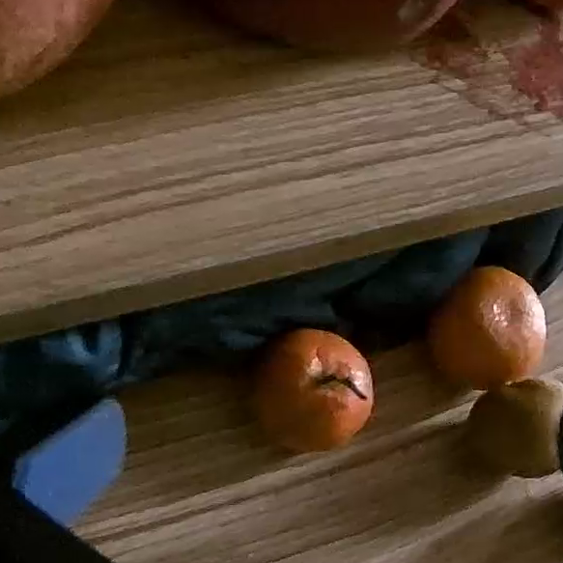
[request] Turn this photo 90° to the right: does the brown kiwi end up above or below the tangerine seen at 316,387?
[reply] Below.
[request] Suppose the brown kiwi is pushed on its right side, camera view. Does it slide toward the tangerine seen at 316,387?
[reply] Yes.
